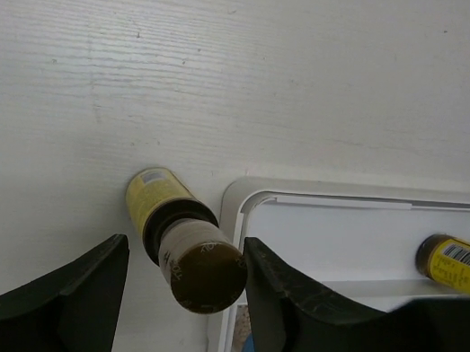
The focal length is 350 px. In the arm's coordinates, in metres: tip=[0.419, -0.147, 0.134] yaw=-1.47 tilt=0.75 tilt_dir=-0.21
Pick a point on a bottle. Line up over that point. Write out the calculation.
Bottle: pixel (456, 263)
Going straight down, the gripper lands at: (183, 244)
Gap right in the picture ≈ 0.252 m
Gap up in the picture ≈ -0.058 m
Picture right, in the arm's axes = (cos(yaw), sin(yaw)) = (cos(-1.47), sin(-1.47)) = (0.101, -0.995)
Picture up, in the arm's axes = (-sin(yaw), cos(yaw)) = (0.995, 0.101)
Move = gap right × picture right + gap up × picture up = 0.252 × (0.101, -0.995) + (-0.058) × (0.995, 0.101) = (-0.032, -0.257) m
Target = tip + move = (0.419, -0.147) + (-0.032, -0.257) = (0.387, -0.404) m
Length of the move = √((-0.032)² + (-0.257)²) = 0.259 m
Lined up already (within 0.02 m)? 0.259 ≥ 0.02, so no
